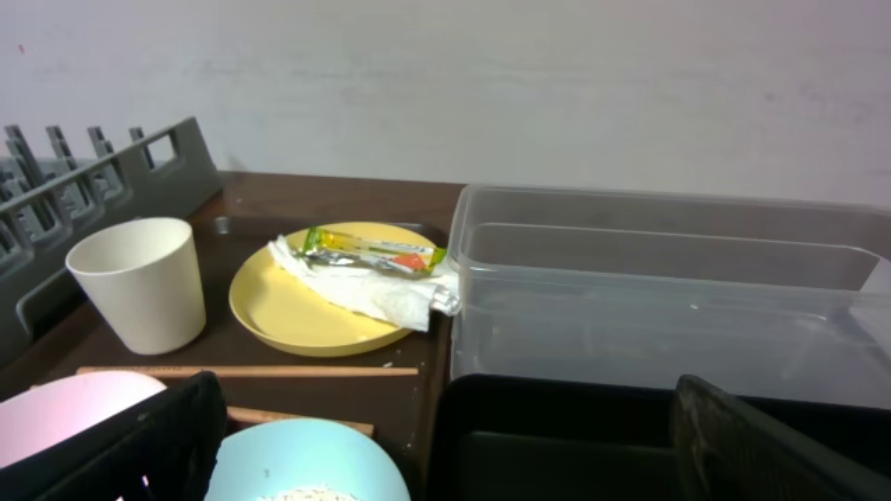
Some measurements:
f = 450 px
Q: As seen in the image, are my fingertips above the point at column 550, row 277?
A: No.
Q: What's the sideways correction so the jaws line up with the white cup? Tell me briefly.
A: About 20.0 centimeters to the left.
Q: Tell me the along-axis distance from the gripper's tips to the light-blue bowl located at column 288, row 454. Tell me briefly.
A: 9.4 centimeters along the approach axis.
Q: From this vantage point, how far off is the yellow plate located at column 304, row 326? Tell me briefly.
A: The camera is 36.0 centimeters from the yellow plate.
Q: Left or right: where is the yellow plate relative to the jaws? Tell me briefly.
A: Left.
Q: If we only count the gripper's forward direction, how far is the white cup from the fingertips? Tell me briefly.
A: 18.9 centimeters forward.
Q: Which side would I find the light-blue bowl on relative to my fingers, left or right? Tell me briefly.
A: Left for the light-blue bowl.
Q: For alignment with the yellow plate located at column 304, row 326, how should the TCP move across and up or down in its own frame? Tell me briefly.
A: Move 11.1 centimeters to the left and 13.5 centimeters down.
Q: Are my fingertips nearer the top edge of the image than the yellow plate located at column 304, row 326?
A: No.
